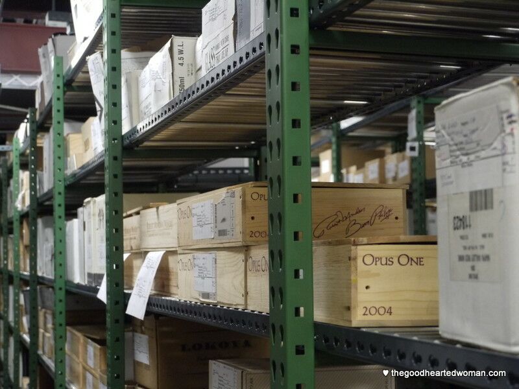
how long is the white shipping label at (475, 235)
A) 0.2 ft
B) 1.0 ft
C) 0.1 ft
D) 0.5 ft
D
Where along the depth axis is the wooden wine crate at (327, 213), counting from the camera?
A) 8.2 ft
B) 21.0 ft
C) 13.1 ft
A
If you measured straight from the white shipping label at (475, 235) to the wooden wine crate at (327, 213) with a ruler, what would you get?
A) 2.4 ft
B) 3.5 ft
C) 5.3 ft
A
